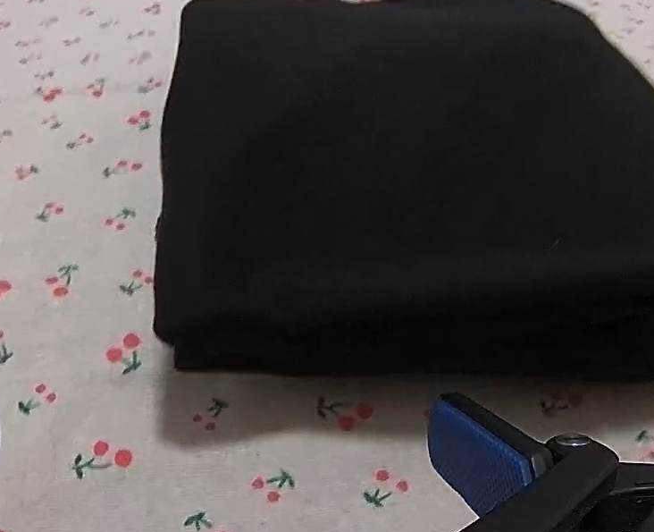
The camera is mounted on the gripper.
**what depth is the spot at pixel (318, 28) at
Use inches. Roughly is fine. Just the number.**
10

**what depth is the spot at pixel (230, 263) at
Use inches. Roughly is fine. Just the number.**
7

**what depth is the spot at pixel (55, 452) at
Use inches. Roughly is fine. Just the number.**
7

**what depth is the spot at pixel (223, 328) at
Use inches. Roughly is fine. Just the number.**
7

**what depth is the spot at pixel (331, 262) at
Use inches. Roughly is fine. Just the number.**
7

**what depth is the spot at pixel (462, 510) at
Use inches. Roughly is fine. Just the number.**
8

